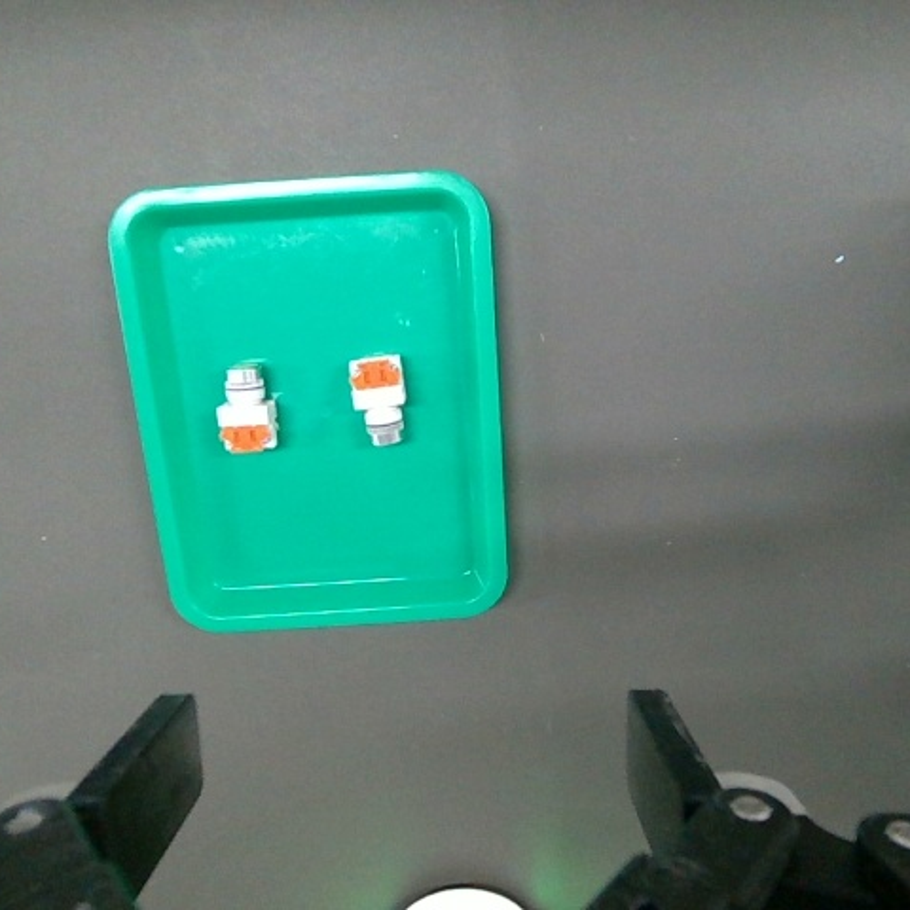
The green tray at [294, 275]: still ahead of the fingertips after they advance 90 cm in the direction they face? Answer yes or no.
No.

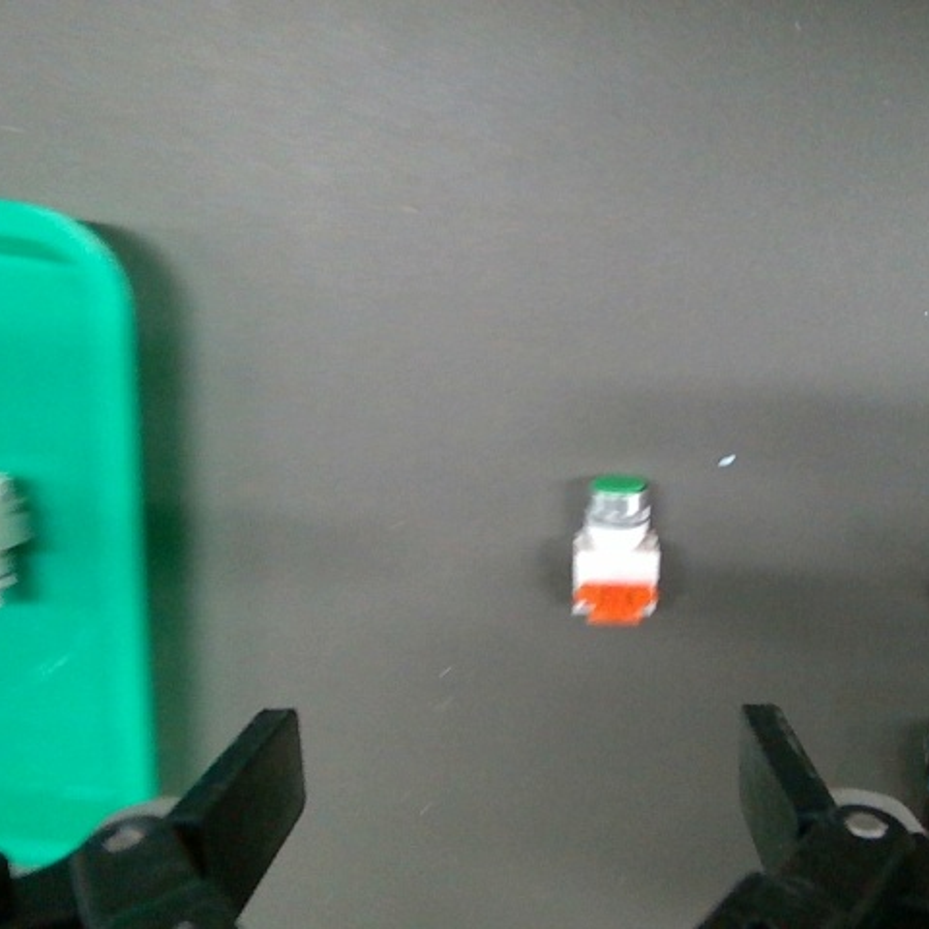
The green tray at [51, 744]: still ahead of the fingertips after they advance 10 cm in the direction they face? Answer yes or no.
Yes.

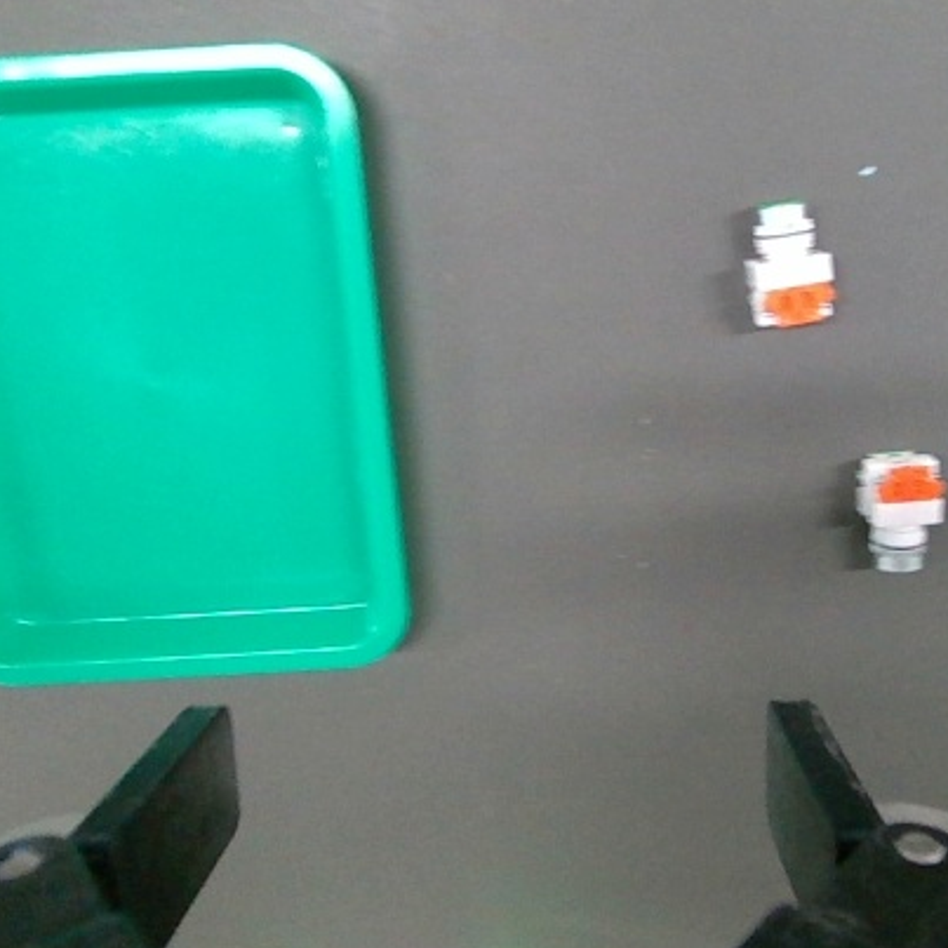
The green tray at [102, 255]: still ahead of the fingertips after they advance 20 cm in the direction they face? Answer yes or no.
Yes.

